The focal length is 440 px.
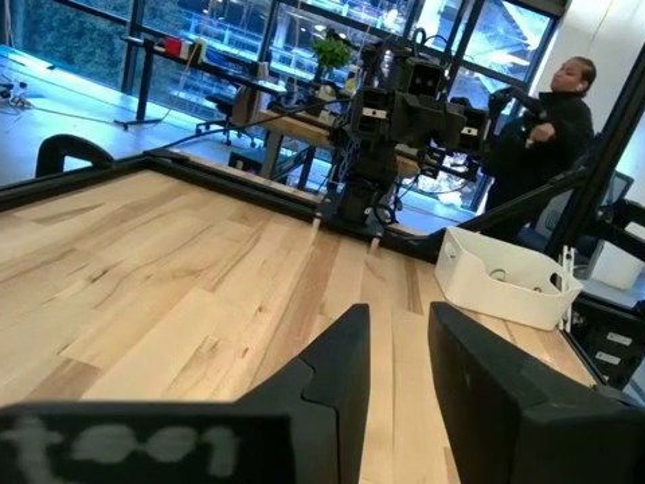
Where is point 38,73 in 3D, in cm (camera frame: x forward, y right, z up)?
(482.3, -294.7, 175.8)

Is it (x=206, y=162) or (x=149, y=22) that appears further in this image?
(x=149, y=22)

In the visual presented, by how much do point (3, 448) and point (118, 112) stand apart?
5187 millimetres

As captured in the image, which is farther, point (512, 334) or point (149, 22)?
point (149, 22)

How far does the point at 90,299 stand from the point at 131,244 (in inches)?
4.94

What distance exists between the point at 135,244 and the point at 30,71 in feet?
17.891

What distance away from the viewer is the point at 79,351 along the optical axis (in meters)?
0.344

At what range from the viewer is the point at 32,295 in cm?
39.0

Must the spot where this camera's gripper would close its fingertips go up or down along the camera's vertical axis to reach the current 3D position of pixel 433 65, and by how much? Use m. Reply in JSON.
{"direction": "up", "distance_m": 0.261}

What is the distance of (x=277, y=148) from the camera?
2064 mm

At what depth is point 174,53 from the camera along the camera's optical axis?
167.65 inches

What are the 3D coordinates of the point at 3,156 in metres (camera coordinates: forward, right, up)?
(2.921, -1.994, 0.535)

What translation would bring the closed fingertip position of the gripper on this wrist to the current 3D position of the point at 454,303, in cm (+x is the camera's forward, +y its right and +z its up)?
(51.7, 17.5, -7.0)

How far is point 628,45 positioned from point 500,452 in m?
4.716

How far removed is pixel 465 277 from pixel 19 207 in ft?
1.836

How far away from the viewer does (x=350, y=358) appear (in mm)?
74

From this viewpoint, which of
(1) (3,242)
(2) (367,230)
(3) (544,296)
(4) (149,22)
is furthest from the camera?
(4) (149,22)

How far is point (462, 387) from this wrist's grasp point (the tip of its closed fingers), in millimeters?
32

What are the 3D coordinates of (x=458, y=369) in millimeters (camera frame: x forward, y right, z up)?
(79, 26, -24)

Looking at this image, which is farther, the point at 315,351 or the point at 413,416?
the point at 413,416

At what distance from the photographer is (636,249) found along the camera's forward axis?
77.5cm

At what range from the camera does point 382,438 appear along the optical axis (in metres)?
0.339

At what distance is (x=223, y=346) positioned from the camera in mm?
396

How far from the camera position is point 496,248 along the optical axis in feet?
2.385

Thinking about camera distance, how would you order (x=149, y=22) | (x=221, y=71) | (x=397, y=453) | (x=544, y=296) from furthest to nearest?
1. (x=149, y=22)
2. (x=221, y=71)
3. (x=544, y=296)
4. (x=397, y=453)

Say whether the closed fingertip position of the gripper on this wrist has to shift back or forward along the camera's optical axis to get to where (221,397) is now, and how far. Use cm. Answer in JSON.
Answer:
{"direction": "forward", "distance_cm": 23.1}

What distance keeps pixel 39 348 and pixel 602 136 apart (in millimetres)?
842
